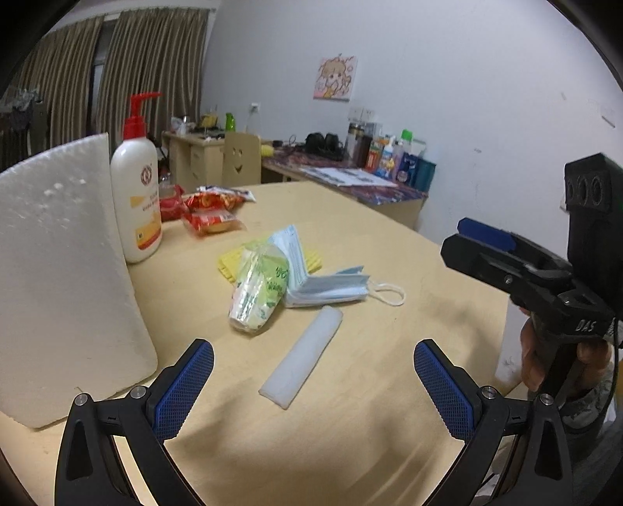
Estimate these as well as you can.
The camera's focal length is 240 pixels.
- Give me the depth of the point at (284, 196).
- 19.7 inches
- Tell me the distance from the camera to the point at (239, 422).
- 5.1 inches
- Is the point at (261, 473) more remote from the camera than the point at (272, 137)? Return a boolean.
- false
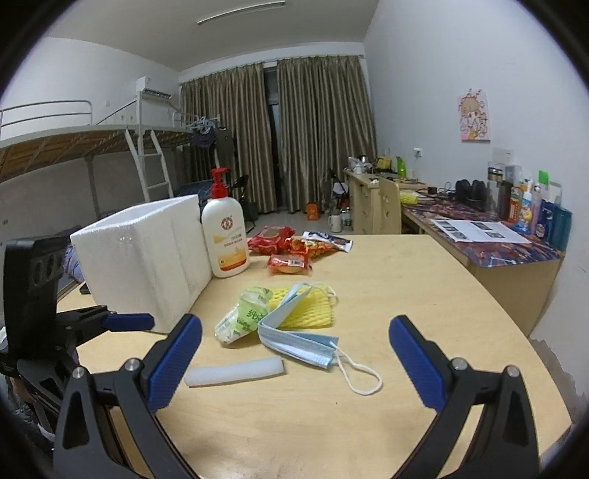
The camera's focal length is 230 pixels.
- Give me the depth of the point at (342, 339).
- 9.8 inches
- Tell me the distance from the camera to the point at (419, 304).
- 11.4 inches
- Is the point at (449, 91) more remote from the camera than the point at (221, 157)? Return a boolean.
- false
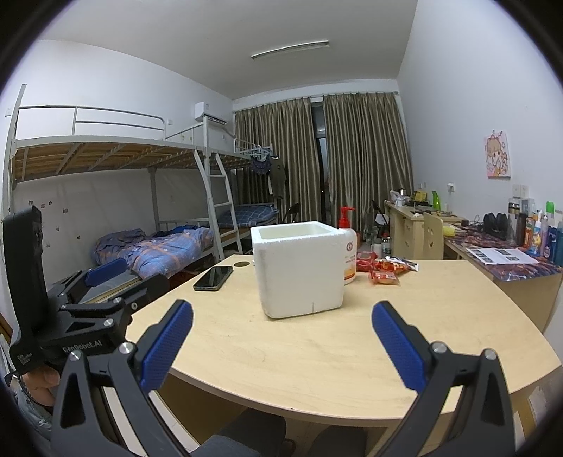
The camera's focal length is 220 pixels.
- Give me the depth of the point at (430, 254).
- 39.9 inches
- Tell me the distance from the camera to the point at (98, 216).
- 65.8 inches
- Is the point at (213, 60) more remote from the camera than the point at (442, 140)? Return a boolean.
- true
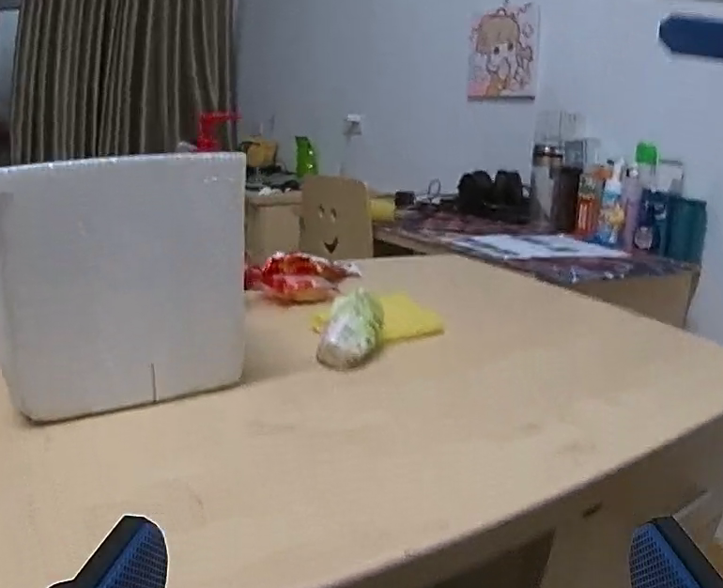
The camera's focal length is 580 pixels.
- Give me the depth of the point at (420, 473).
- 11.9 inches
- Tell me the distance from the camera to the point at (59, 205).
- 12.0 inches
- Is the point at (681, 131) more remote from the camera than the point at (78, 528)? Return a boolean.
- true
